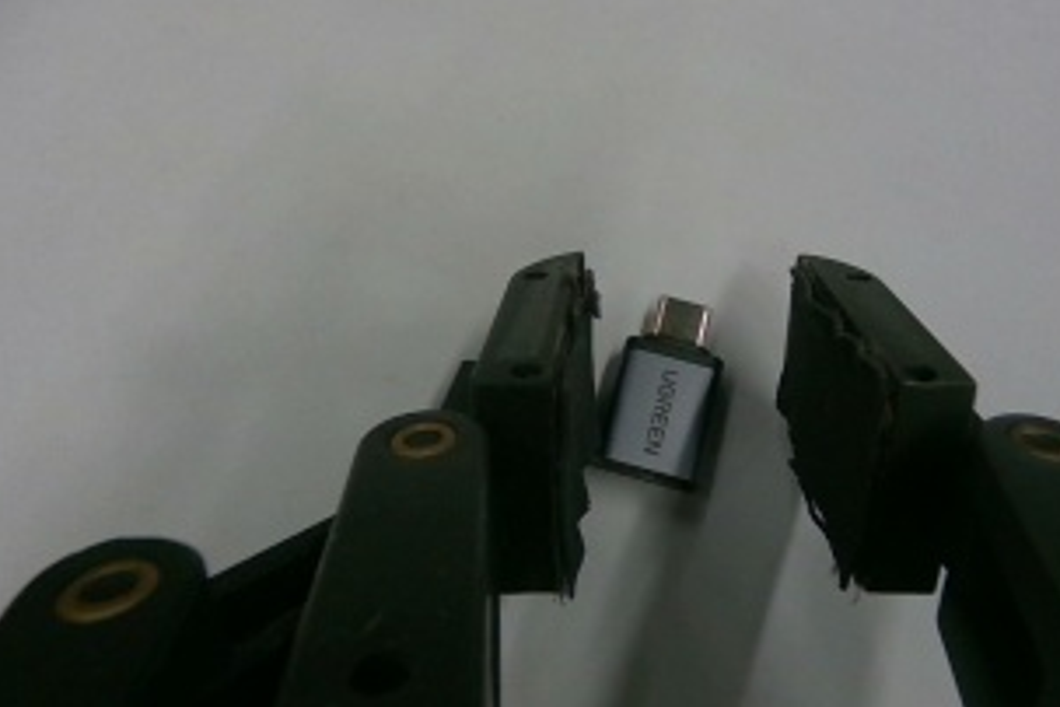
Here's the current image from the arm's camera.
The real-world width of the small usb adapter is close to 0.014 meters.
The image puts the small usb adapter at a depth of 0.107 meters.
